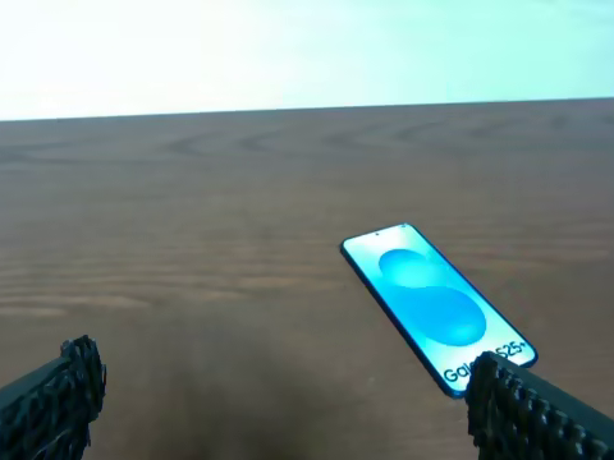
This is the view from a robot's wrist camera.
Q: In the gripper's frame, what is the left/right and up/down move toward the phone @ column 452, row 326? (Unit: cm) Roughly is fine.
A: 12 centimeters right / 12 centimeters down
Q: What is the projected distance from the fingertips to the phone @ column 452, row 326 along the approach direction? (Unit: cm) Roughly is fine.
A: 17 centimeters
